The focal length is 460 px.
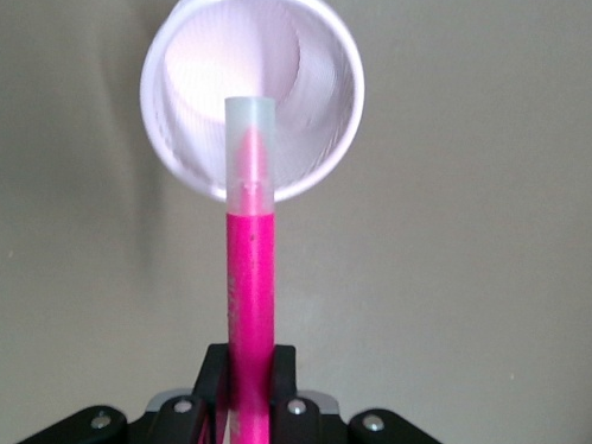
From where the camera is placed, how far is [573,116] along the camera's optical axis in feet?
1.130

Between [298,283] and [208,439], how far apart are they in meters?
0.235

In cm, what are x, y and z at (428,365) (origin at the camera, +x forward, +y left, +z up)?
(44.5, -12.7, -13.6)

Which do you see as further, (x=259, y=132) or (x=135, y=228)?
(x=135, y=228)

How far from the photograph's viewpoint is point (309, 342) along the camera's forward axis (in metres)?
0.393

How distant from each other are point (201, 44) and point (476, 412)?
46.5cm

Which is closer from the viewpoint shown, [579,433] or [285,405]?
[285,405]

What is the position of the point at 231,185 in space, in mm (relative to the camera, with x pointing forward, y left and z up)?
(142, 20, 11)

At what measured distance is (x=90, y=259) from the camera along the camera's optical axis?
308mm

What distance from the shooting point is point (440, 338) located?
0.430 metres

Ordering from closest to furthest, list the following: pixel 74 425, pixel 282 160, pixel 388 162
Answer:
pixel 74 425 < pixel 282 160 < pixel 388 162

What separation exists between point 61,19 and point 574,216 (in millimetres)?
409

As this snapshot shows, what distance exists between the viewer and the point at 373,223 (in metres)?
0.349

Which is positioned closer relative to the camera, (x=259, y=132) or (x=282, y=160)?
(x=259, y=132)

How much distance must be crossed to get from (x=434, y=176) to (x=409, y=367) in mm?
197

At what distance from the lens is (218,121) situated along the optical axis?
0.277 m

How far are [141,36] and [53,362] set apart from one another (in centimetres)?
24.8

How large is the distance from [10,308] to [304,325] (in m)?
0.218

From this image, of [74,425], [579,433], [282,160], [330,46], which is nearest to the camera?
[74,425]

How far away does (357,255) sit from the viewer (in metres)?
0.360

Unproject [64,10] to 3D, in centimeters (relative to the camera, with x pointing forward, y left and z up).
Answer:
(23.4, 12.2, 11.2)

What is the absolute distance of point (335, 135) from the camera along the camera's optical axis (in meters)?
0.206

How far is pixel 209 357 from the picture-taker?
14.9cm
